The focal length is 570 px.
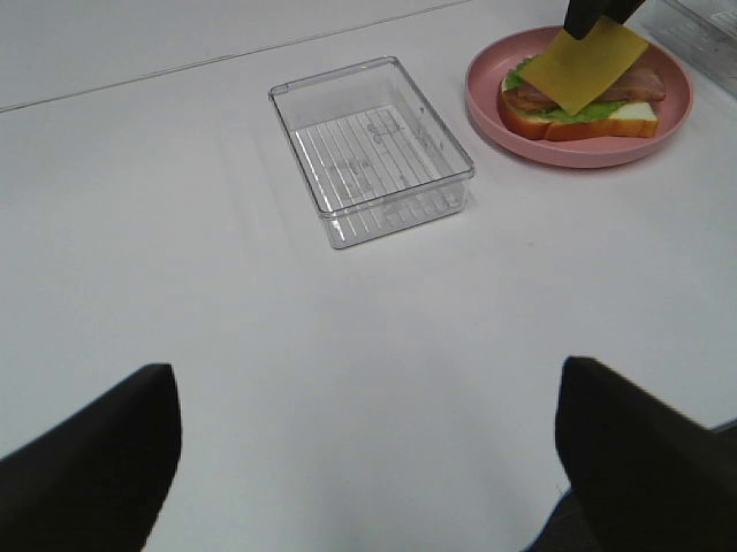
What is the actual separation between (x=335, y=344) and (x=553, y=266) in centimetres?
18.1

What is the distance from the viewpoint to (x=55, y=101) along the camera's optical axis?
647 millimetres

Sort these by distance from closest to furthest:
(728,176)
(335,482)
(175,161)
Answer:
(335,482) < (728,176) < (175,161)

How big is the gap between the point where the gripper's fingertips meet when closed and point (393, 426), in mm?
264

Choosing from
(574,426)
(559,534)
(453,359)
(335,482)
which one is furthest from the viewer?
(453,359)

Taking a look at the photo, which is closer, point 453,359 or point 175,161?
point 453,359

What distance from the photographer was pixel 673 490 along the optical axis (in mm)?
81

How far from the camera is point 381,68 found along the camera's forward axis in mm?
568

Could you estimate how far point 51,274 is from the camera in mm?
477

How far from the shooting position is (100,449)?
0.287ft

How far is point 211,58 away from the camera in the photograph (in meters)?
0.683

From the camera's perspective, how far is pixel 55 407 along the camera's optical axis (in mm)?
397

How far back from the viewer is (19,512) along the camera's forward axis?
0.068 metres

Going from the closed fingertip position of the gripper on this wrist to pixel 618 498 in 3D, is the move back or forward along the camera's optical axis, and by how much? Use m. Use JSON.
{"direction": "back", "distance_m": 0.024}

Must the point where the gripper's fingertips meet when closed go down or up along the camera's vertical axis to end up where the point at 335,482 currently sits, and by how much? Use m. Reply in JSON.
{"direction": "down", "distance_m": 0.110}

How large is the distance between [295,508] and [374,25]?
56.9 centimetres

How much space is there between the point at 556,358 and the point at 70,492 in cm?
36.2

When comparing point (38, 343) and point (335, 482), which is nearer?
point (335, 482)

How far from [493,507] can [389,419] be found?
81 mm

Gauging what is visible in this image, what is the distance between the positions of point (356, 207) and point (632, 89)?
0.296 meters

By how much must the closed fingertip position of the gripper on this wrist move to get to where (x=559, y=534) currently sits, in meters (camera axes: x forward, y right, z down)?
(0.204, 0.109, 0.129)

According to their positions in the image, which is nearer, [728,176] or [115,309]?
[115,309]

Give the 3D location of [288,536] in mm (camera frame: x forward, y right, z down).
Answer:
(332, -45, 166)

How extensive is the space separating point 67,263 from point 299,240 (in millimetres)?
197

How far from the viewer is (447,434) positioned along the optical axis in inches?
14.38

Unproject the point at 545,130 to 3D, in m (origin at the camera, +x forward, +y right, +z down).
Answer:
(0.525, 0.164, -0.111)

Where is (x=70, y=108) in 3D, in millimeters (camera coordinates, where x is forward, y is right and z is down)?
(633, -326, -157)
